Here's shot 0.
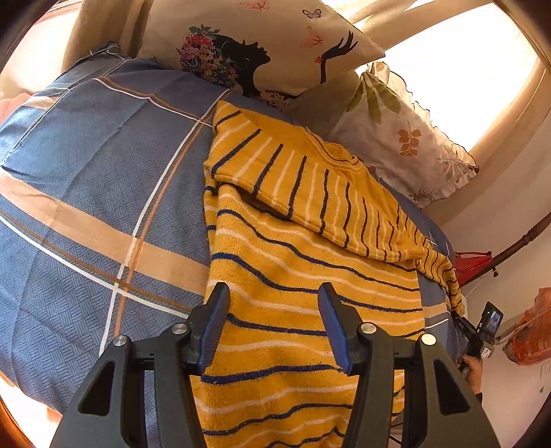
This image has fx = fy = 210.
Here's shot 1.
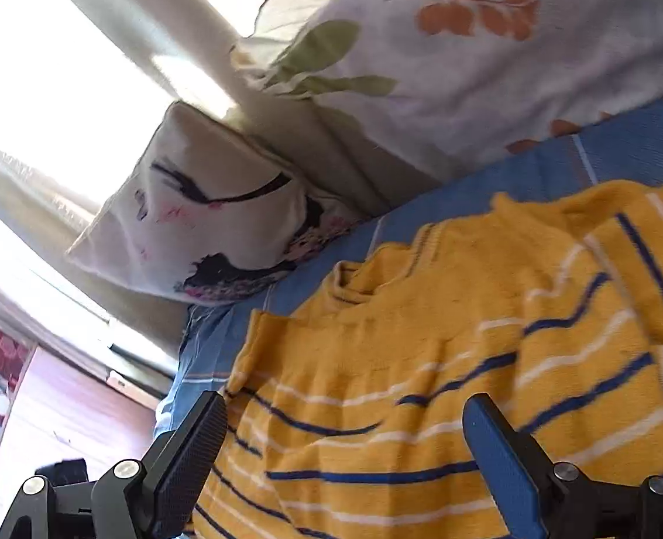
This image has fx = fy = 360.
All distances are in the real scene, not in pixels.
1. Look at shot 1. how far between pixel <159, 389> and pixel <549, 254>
The distance is about 169 centimeters.
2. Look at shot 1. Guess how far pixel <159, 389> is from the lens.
147 centimeters or so.
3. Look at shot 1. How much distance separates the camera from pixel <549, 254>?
About 17 centimeters.
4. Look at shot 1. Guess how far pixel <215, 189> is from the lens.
Its depth is about 32 centimeters.
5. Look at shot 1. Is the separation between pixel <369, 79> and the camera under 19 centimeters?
no
